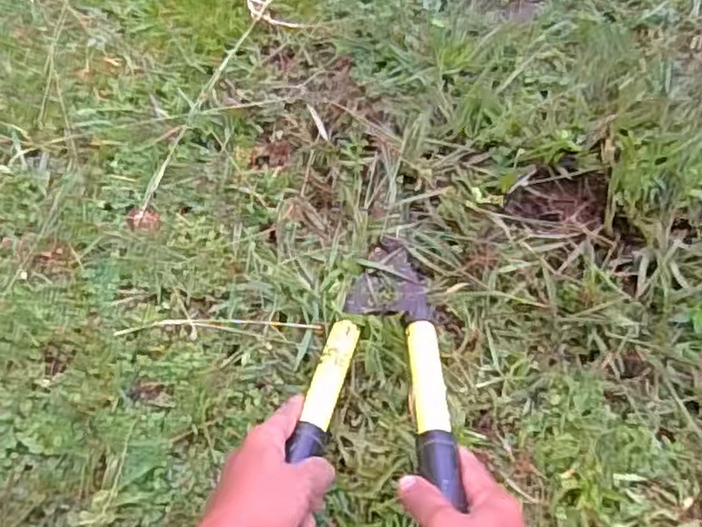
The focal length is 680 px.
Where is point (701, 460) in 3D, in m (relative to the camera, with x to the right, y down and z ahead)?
(0.281, 0.156, 0.598)

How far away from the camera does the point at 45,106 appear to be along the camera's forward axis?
0.70 meters

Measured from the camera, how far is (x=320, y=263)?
635 mm

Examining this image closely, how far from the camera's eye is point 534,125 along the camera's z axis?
727mm

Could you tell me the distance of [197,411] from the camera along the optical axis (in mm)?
550

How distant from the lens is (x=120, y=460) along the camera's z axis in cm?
52.0

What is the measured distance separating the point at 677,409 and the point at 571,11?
493mm

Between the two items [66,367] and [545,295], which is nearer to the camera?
[66,367]

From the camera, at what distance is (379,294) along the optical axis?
2.091 feet

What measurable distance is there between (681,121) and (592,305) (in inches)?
9.38

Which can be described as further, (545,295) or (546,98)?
(546,98)

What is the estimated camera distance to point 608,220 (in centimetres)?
67.2

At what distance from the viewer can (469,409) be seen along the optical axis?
588 mm

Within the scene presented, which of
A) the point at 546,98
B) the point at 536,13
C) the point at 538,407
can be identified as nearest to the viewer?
the point at 538,407

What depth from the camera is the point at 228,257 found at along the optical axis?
64.0 centimetres

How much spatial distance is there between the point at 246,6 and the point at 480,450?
575 mm

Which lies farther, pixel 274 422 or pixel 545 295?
pixel 545 295

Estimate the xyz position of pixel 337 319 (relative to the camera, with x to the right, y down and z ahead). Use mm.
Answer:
(-14, 47, 598)

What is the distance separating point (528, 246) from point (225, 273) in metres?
0.29

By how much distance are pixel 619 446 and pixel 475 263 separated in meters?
0.19

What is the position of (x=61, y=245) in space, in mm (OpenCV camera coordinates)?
(-274, -17, 615)

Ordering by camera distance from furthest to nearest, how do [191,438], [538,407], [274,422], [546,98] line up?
[546,98] > [538,407] > [191,438] > [274,422]

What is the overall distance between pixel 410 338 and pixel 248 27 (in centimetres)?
44.8
